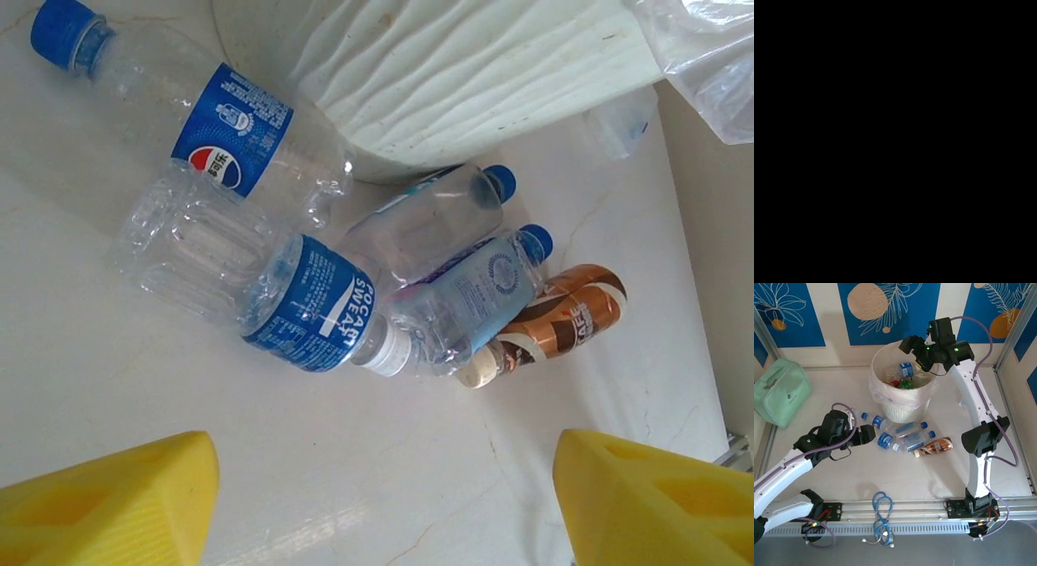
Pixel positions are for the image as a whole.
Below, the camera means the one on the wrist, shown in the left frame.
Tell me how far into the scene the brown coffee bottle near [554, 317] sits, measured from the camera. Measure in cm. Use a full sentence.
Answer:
The brown coffee bottle near [554, 317] is at a depth of 34.6 centimetres.
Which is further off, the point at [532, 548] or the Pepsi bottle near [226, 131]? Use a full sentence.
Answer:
Comparing the point at [532, 548] with the Pepsi bottle near [226, 131], the object at greater depth is the point at [532, 548].
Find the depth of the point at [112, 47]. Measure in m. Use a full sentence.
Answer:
Measured from the camera, the point at [112, 47] is 0.209 metres away.
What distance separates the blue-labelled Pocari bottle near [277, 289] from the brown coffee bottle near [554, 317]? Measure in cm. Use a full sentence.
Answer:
The blue-labelled Pocari bottle near [277, 289] and the brown coffee bottle near [554, 317] are 22.3 centimetres apart.
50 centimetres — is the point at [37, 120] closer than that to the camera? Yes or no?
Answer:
Yes
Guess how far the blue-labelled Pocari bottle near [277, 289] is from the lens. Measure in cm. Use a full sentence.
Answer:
Relative to the camera, the blue-labelled Pocari bottle near [277, 289] sits at a depth of 21.5 centimetres.
